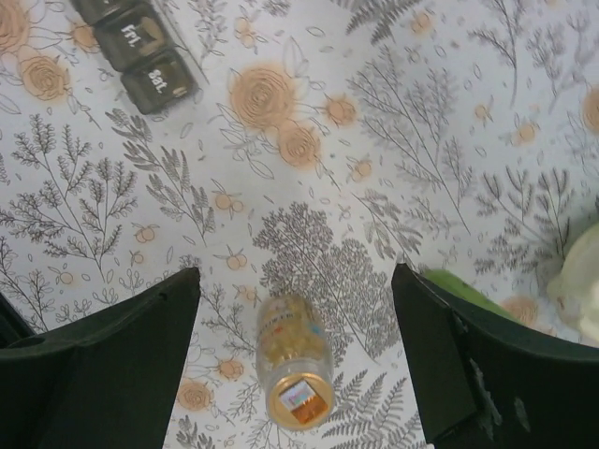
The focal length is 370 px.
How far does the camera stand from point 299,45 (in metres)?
0.248

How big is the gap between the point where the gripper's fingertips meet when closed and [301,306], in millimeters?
125

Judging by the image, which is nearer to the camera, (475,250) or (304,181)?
(304,181)

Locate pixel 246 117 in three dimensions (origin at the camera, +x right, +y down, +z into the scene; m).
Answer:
(-0.037, -0.077, 0.256)

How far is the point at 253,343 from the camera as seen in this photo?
29.9cm

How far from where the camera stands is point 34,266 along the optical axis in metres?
0.264

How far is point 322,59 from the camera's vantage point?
9.91 inches

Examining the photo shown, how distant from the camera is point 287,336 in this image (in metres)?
0.233

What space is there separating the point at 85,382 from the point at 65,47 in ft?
0.801

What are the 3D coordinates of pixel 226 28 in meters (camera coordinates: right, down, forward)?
(-0.048, -0.132, 0.241)

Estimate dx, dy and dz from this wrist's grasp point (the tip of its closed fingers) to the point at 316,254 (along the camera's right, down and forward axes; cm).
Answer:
(1.4, 0.1, 13.6)

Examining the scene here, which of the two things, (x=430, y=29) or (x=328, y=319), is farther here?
(x=328, y=319)

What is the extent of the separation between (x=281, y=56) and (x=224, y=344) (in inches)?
8.70

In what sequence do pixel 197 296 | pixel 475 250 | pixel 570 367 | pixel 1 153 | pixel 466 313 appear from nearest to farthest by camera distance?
pixel 570 367 < pixel 466 313 < pixel 197 296 < pixel 1 153 < pixel 475 250

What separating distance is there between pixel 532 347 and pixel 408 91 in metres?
0.230

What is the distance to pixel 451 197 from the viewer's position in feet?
0.939

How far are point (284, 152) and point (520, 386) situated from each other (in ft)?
0.732

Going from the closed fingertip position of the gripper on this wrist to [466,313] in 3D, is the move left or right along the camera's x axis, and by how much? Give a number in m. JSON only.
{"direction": "right", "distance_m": 0.044}

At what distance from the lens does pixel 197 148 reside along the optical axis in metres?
0.257

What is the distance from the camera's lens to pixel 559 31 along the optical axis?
264 mm

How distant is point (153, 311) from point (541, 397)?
9.1 cm

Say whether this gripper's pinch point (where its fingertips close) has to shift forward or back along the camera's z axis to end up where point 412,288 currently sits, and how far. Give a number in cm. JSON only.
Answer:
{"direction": "back", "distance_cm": 2.5}

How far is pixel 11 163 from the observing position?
0.808ft

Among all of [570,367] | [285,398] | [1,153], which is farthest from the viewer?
[1,153]

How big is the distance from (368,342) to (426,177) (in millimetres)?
144

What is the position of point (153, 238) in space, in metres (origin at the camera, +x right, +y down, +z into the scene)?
(-0.108, 0.008, 0.269)

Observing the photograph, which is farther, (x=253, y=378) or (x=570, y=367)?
(x=253, y=378)
